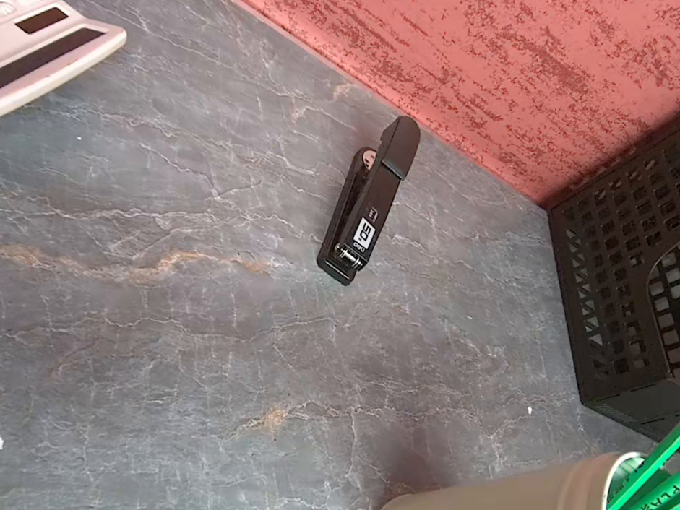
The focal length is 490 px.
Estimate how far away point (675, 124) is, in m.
0.56
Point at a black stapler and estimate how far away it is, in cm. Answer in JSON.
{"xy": [379, 168], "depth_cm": 39.2}
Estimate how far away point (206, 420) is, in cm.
27.9
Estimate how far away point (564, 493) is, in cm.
21.6
